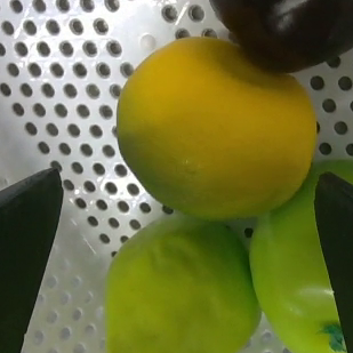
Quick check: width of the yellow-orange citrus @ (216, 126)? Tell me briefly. Somewhere near 72 millimetres.
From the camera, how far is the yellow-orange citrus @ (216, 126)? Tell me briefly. Around 144 millimetres.
